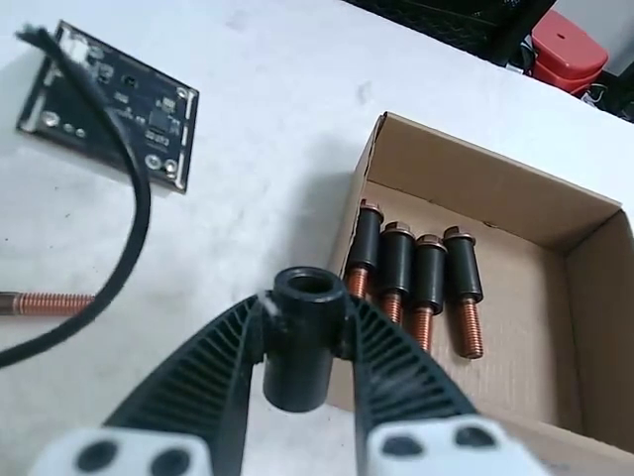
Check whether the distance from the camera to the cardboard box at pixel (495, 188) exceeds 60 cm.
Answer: No
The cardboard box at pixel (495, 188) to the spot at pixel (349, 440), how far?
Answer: 16.3 cm
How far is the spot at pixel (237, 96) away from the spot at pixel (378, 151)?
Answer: 10.5 cm
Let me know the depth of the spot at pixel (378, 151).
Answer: 26.1 cm
